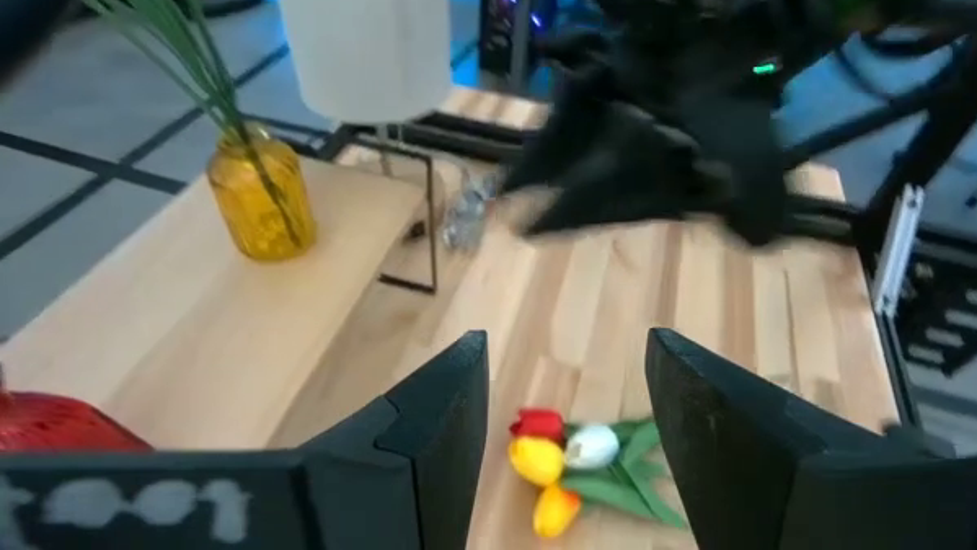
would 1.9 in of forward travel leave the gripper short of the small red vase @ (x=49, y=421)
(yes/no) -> Yes.
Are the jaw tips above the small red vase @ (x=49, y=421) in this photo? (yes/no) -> Yes.
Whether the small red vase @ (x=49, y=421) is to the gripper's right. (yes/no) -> No.
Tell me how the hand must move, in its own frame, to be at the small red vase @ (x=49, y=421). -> 9.0 in to the left, then 3.8 in down, then 4.1 in forward.
